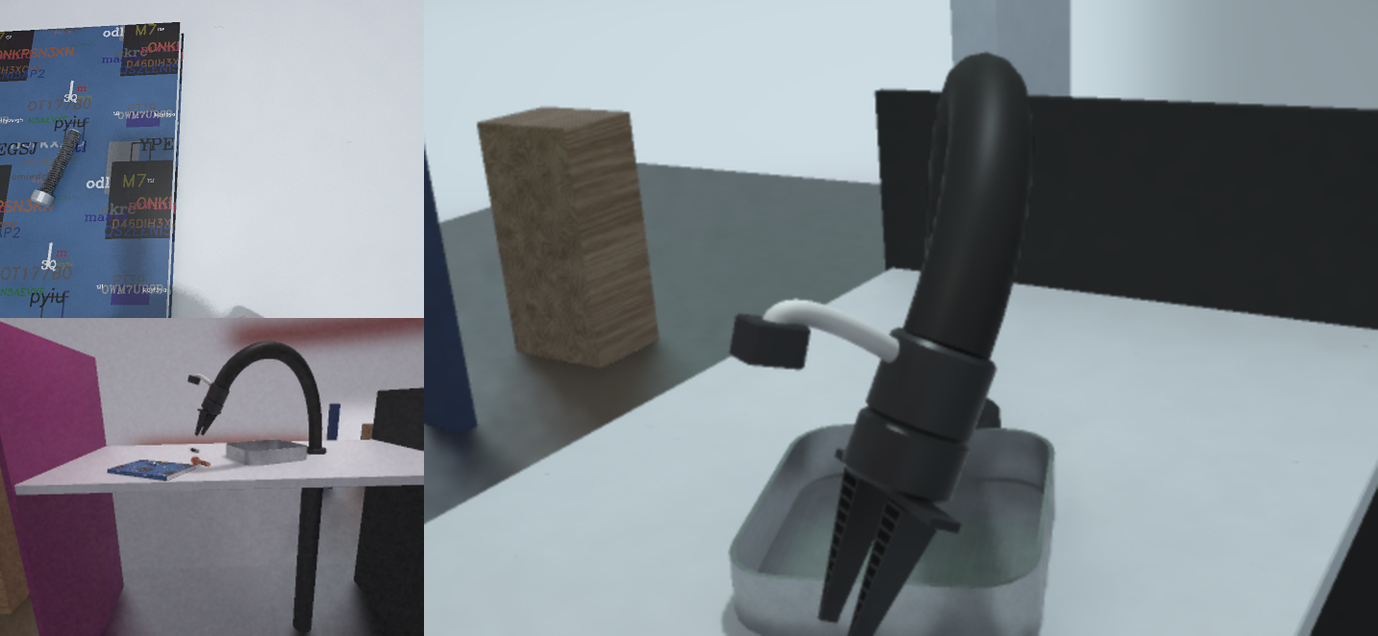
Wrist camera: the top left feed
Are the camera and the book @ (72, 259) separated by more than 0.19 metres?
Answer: Yes.
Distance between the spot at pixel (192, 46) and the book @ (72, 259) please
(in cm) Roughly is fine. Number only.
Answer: 16
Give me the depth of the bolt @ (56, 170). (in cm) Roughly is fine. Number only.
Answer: 29
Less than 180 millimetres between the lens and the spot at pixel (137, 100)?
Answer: No.
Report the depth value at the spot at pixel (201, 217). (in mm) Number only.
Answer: 287
